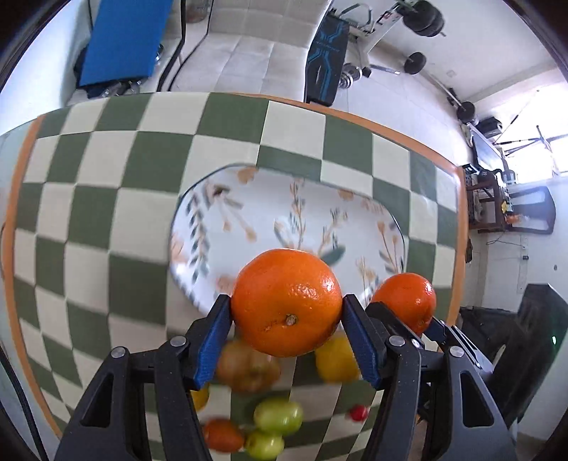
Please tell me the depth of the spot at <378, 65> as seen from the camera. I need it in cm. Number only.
124.9
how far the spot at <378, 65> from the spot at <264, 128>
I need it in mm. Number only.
1845
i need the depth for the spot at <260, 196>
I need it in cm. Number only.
23.0
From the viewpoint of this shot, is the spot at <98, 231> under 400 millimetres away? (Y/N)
Y.
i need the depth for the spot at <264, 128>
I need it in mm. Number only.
244
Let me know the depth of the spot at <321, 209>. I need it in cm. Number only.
24.9
